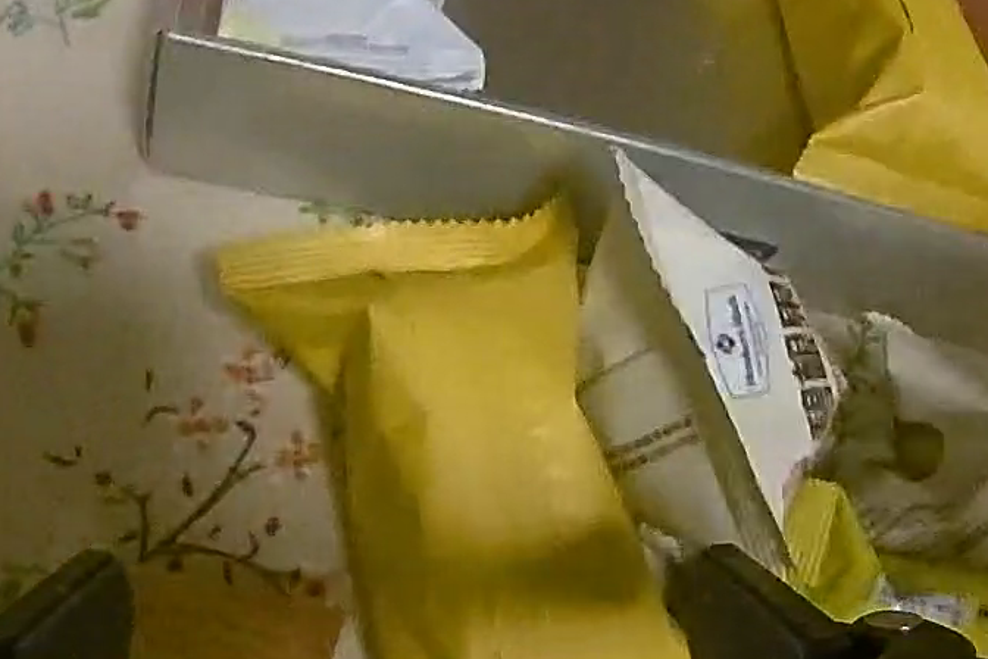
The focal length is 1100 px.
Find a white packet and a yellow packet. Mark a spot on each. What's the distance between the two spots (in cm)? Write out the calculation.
White packet: at (706, 378), depth ≈ 18.3 cm
Yellow packet: at (527, 658), depth ≈ 17.0 cm
Difference across the image ≈ 5.4 cm
Depth difference = 18.3 - 17.0 = 1.3 cm
Distance = √(difference across the image² + depth difference²) = √(5.4² + 1.3²) = 5.6 cm
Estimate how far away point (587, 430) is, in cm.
18.4
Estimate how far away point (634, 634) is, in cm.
17.6
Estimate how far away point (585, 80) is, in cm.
27.3
